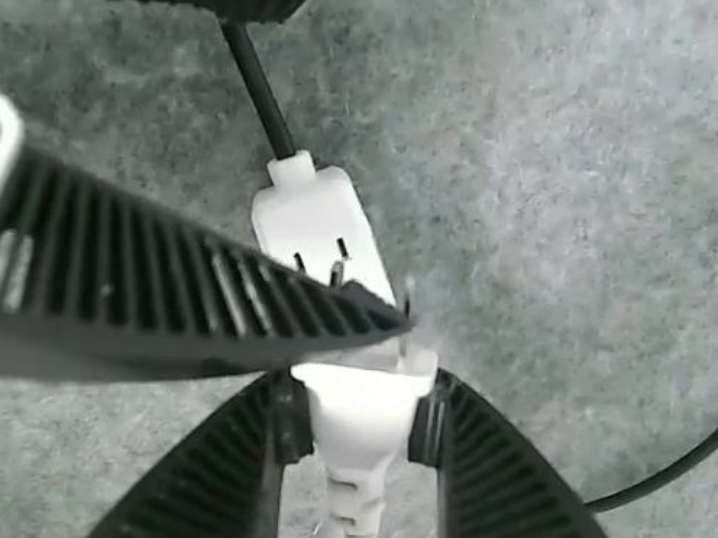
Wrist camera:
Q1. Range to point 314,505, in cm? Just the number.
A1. 22.7

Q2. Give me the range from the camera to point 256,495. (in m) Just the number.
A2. 0.094

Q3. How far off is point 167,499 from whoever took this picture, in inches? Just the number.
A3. 3.5

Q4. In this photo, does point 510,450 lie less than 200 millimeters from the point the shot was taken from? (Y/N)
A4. Y

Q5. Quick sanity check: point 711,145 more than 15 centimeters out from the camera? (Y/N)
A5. Y

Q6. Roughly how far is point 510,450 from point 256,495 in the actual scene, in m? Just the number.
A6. 0.039

